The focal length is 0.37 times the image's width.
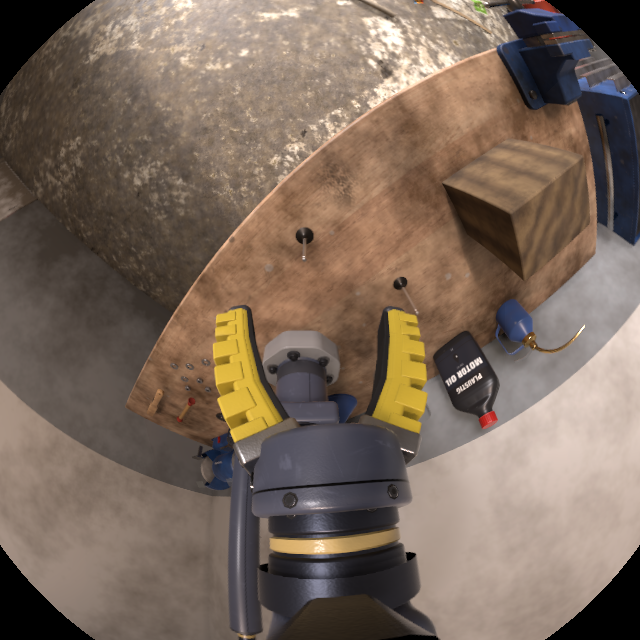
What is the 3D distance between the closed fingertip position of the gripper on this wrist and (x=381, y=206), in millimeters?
273

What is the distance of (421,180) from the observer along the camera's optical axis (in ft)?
0.928

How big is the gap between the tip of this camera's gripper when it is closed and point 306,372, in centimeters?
31.4

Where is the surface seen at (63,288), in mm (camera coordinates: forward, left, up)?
(808, 1560, 192)

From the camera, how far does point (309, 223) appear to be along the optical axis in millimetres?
326

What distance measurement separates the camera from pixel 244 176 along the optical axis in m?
0.975

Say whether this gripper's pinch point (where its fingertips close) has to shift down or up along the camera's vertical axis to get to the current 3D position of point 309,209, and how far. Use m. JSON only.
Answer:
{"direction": "up", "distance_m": 0.166}

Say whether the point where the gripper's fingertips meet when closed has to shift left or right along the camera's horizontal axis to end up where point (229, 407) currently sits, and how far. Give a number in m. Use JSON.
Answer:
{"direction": "left", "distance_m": 0.030}

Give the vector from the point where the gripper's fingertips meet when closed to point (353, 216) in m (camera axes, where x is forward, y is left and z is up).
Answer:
(0.199, -0.050, 0.160)

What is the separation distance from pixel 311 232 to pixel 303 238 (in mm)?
19

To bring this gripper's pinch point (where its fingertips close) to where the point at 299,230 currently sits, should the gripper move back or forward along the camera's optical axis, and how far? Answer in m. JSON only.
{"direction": "forward", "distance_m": 0.207}

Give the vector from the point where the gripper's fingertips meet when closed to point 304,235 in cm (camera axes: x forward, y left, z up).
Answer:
(20.7, 2.2, 13.1)

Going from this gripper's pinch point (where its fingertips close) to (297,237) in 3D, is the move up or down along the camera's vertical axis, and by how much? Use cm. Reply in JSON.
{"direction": "up", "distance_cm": 13.1}

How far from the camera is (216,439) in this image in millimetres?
817

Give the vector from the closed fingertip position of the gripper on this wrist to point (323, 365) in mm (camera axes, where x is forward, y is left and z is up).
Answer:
(325, -7, -80)

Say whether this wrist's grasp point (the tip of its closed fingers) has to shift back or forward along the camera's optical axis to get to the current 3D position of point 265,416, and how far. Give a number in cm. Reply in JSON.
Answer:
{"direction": "back", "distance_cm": 5.0}

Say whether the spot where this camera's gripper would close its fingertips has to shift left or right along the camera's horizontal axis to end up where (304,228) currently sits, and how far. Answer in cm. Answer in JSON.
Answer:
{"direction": "left", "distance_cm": 2.2}

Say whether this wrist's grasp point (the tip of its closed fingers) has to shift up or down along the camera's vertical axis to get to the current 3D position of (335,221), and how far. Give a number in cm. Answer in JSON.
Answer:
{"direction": "up", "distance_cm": 15.3}

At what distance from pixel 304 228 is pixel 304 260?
0.084 m
